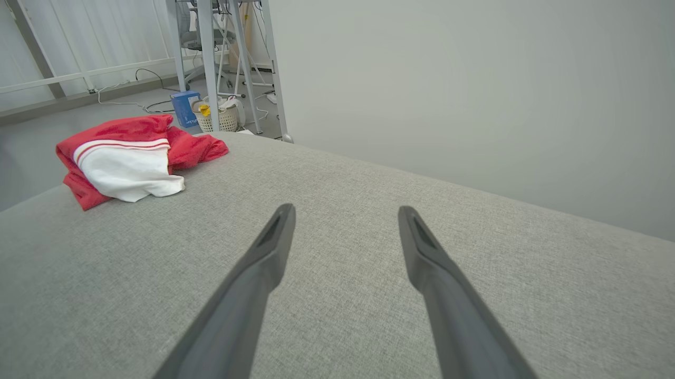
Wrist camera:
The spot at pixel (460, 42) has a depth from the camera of 40.5 centimeters.
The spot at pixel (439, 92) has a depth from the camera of 45.9 centimeters.
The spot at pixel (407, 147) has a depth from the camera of 54.6 centimeters.
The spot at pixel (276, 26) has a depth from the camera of 59.8 centimeters.
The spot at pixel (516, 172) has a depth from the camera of 44.4 centimeters.
